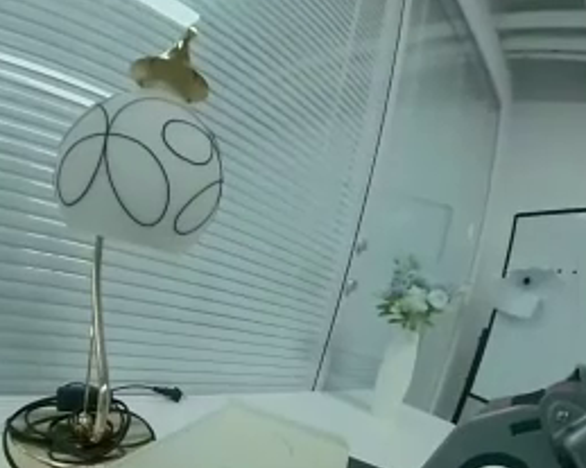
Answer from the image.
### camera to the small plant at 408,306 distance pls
approx. 0.701m

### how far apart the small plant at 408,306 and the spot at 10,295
approx. 0.703m

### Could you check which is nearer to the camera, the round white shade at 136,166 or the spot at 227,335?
the round white shade at 136,166

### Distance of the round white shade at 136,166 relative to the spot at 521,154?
approx. 2.266m

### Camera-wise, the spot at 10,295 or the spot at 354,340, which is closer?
the spot at 10,295

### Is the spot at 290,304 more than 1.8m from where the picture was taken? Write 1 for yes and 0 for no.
0

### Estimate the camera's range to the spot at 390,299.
approx. 0.721m

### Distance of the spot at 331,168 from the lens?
approx. 0.816m

